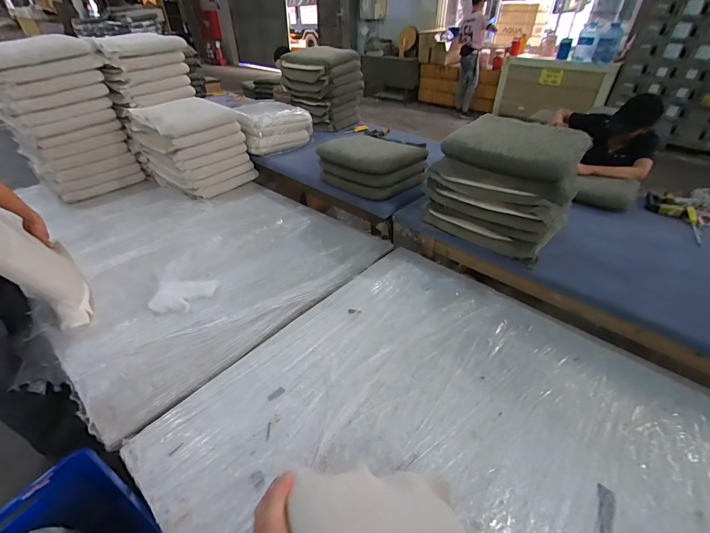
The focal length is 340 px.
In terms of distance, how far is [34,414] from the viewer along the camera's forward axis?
118.1 cm

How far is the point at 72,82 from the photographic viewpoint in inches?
65.36

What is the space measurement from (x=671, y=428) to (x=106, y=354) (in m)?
1.60

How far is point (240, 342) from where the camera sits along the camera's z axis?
109.9 centimetres

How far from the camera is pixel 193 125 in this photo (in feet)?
5.59

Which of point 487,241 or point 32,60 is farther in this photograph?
point 32,60

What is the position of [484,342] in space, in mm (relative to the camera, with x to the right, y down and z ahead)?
(419, 246, 1102)

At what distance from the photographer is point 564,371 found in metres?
1.04

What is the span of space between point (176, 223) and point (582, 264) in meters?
1.74

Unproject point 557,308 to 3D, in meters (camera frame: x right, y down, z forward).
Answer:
(0.735, 0.153, 1.234)

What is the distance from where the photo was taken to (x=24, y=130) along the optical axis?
1.65 m

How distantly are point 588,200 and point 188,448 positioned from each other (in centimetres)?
185.2

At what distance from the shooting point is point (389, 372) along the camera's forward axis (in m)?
1.01

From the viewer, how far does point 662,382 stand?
99.4 cm

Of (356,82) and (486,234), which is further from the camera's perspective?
(356,82)

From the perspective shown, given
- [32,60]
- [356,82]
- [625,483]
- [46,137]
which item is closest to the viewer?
[625,483]

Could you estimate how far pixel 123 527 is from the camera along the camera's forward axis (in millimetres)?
1189

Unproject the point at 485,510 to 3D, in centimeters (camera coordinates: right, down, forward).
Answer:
(28.3, 53.0, 73.9)

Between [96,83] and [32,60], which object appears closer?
[32,60]

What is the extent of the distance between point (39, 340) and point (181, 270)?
0.49 metres

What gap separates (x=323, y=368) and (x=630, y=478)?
78.3 cm

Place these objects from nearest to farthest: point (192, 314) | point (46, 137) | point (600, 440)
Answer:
1. point (600, 440)
2. point (192, 314)
3. point (46, 137)

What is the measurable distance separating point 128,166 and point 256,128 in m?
0.81
